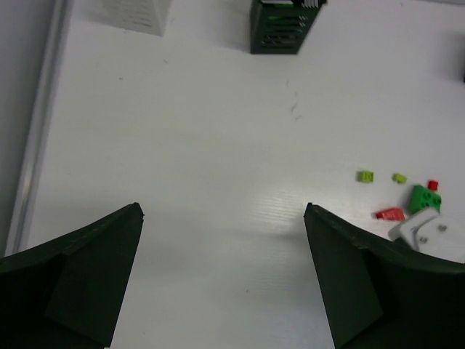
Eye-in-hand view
**Question:** Is the pixel column number of the white bin at (134, 13) lower than that of the image's centre column?
**Answer:** Yes

**Question:** To look directly at the white bin at (134, 13), should a person sharing the camera's viewpoint turn right or left?
**Answer:** Left

